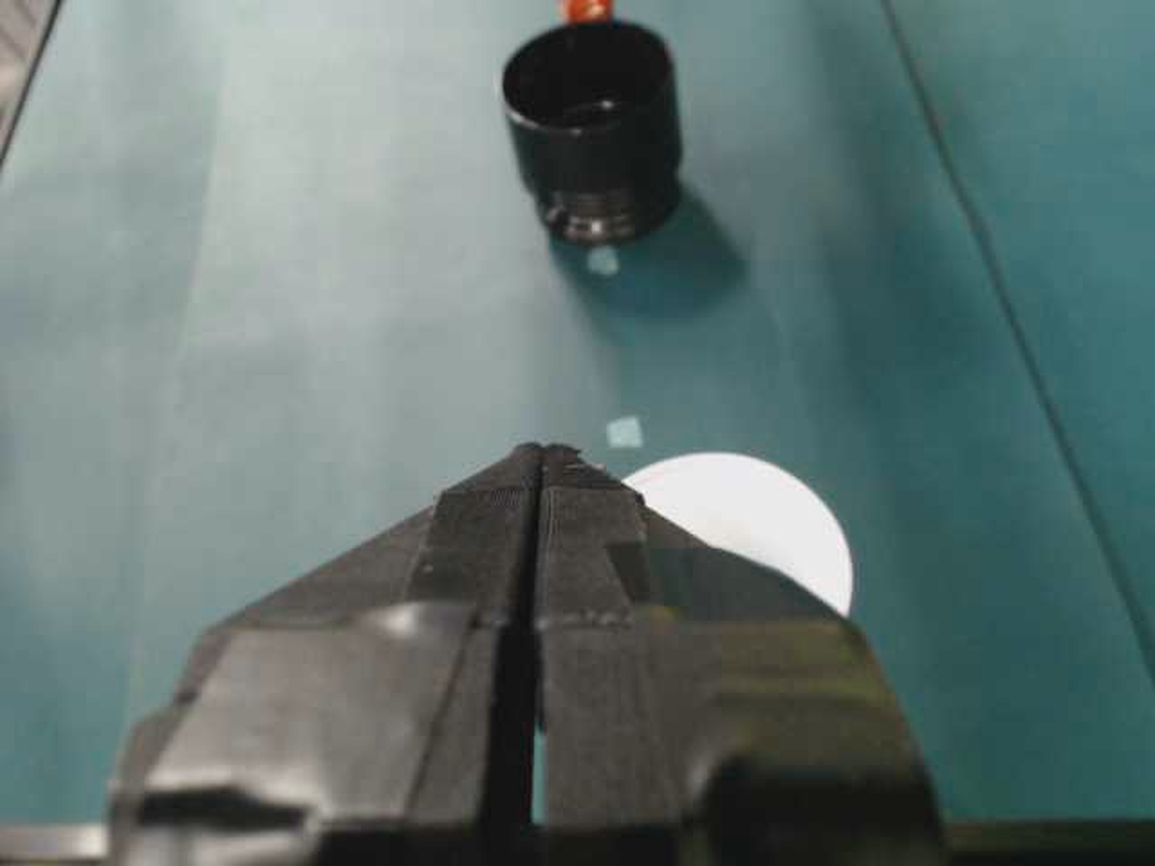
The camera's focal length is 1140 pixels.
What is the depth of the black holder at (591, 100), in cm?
46.6
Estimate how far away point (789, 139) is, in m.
0.513
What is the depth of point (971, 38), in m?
0.539
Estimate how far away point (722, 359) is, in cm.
44.2
